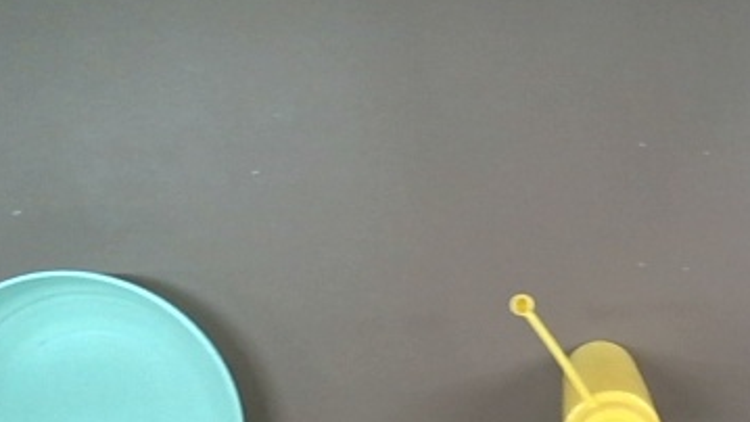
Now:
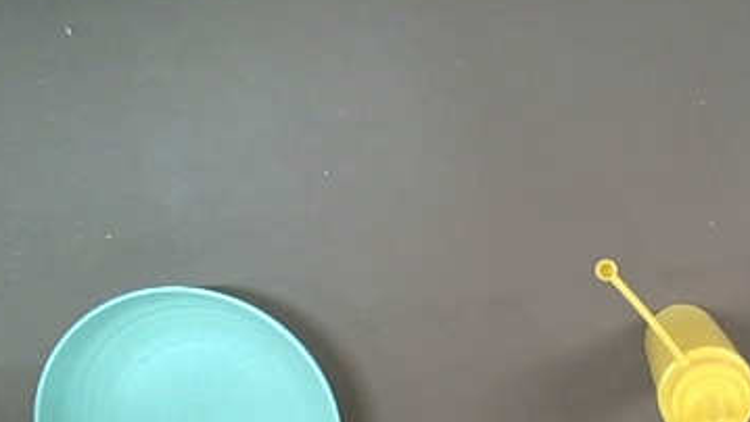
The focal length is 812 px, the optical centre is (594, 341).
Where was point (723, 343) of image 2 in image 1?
[636, 387]
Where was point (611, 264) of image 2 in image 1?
[527, 299]
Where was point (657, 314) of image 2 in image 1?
[571, 352]
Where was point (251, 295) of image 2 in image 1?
[164, 288]
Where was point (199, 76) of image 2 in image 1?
[132, 59]
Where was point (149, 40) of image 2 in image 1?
[82, 16]
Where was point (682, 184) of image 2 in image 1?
[614, 223]
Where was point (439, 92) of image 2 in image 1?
[380, 105]
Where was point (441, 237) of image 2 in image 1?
[368, 249]
